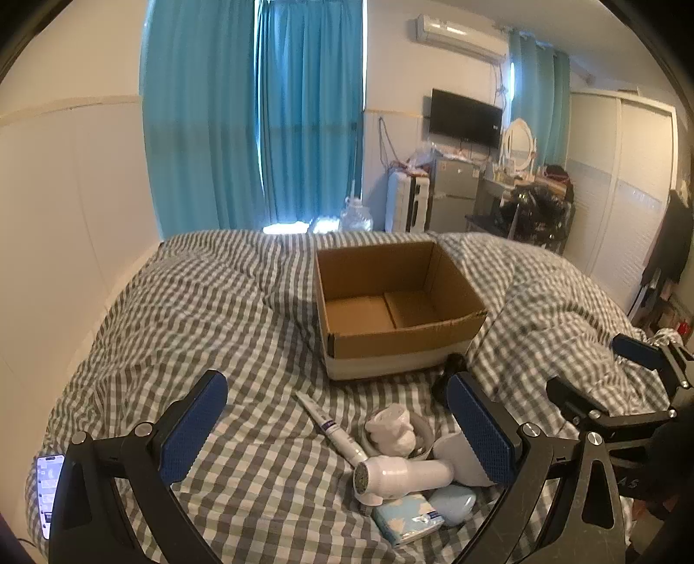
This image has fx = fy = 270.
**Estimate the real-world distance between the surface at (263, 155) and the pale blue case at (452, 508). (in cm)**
Around 254 centimetres

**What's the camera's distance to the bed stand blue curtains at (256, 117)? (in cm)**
Around 187 centimetres

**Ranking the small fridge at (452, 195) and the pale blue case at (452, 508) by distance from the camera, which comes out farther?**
The small fridge

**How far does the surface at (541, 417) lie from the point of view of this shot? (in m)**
Around 0.21 metres

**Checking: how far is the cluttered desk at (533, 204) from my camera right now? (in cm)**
Around 120 centimetres

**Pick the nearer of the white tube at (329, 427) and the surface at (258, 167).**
The white tube at (329, 427)

